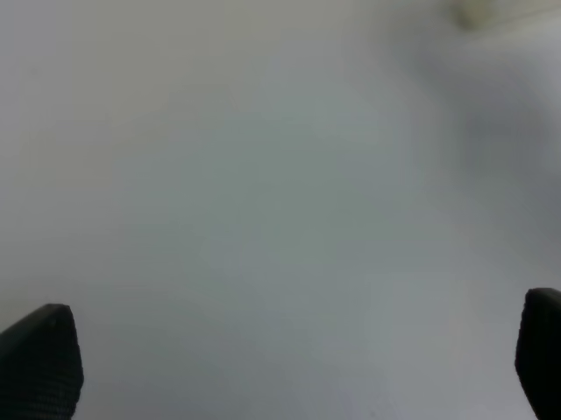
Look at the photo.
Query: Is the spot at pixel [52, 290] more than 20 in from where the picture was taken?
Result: no
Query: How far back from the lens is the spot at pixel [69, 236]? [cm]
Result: about 35.4 cm
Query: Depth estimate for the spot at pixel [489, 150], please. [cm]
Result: about 43.9 cm
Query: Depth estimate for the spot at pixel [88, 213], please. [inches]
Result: about 14.3 in
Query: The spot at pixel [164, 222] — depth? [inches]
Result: about 14.5 in
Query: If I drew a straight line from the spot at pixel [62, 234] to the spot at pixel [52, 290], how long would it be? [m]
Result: about 0.038 m
